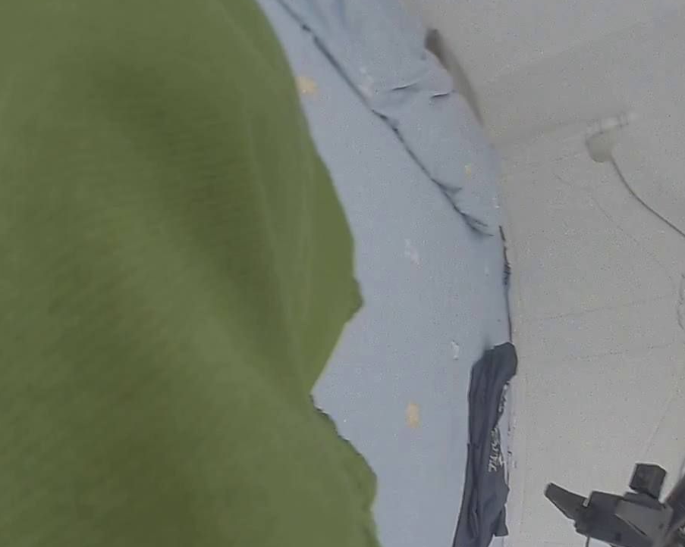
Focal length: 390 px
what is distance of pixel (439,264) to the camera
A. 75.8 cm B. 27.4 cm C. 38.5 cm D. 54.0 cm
A. 75.8 cm
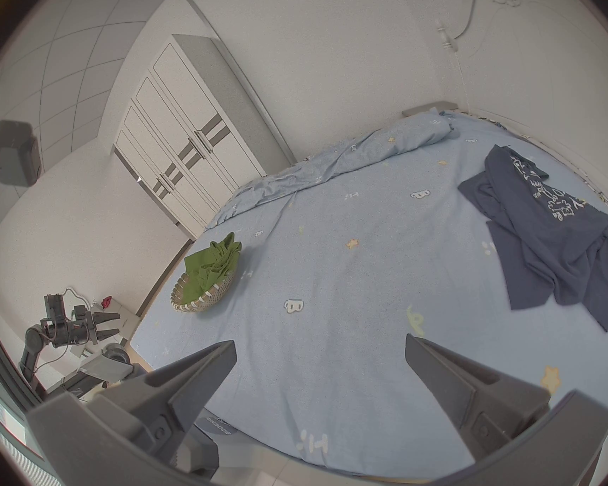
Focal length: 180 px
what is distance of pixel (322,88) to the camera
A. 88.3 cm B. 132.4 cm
B. 132.4 cm
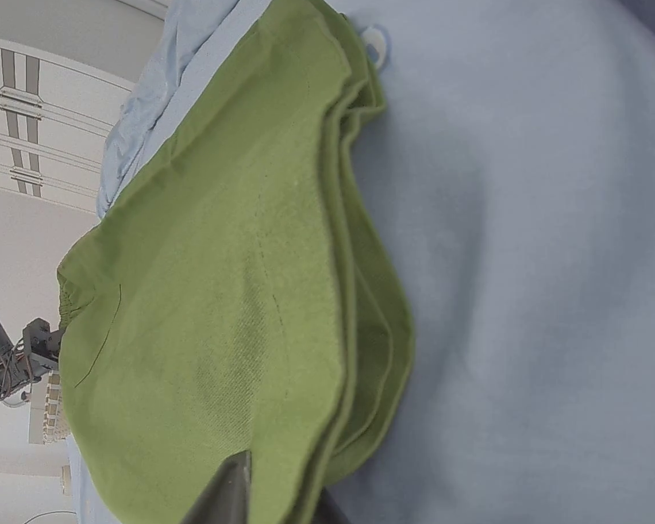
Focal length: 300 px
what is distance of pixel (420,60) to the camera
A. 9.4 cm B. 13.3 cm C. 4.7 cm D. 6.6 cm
A. 9.4 cm
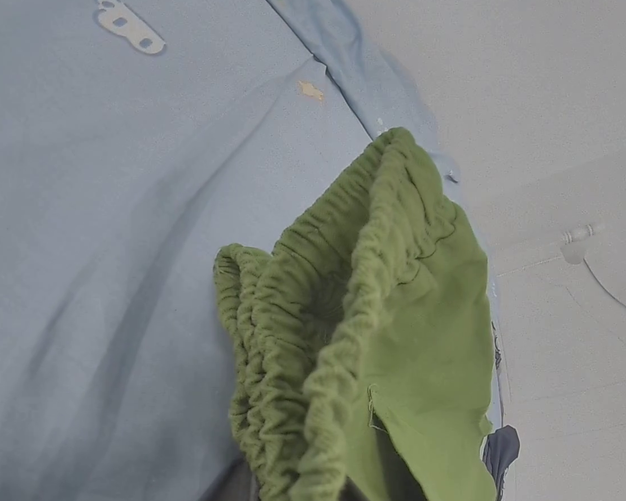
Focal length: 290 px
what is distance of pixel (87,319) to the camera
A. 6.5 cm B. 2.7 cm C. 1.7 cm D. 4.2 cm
A. 6.5 cm
